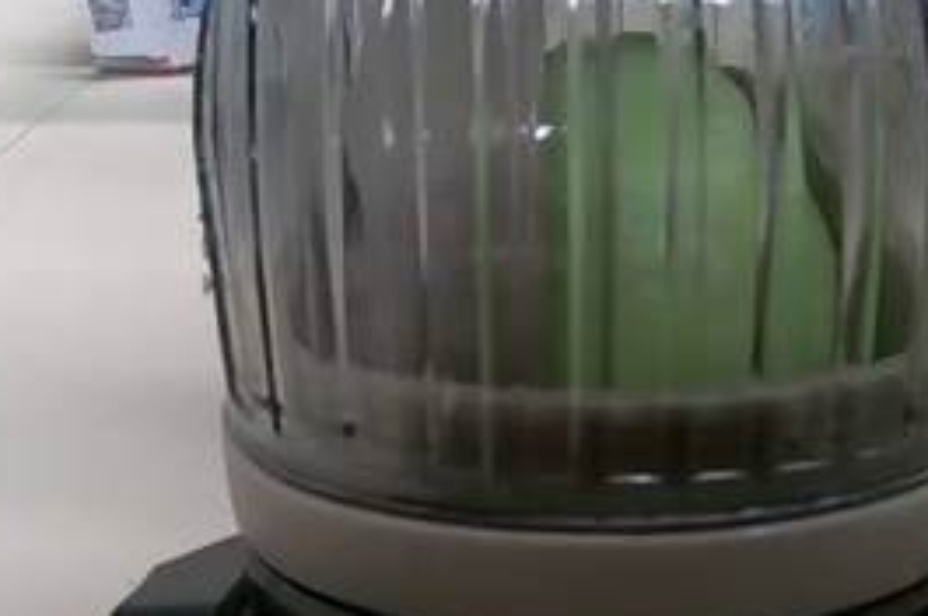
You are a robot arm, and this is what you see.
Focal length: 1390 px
[request] What distance separates the green soap bar from the camera, in m? Return JSON.
[reply] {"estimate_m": 0.061}
[request] The green soap bar — how wide is it in reality, in m? Return JSON.
[reply] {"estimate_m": 0.012}
